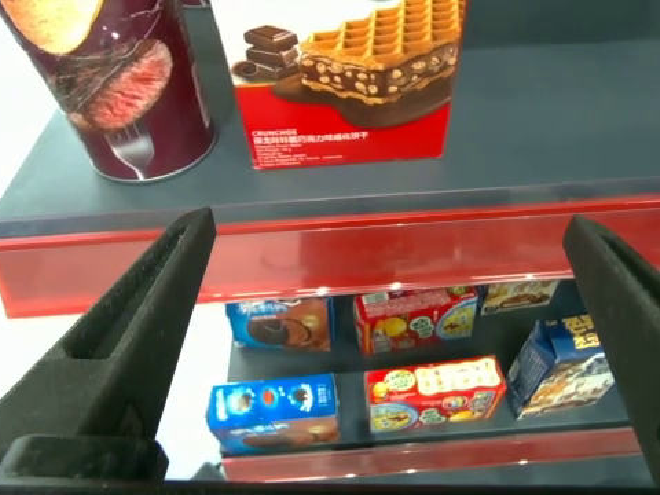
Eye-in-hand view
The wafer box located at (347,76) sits 188 mm from the camera.
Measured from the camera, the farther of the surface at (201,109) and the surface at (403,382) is the surface at (403,382).
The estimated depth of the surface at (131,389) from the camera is 82 mm.
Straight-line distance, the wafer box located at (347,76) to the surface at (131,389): 150 mm.
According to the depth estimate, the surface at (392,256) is 214 mm from the camera.
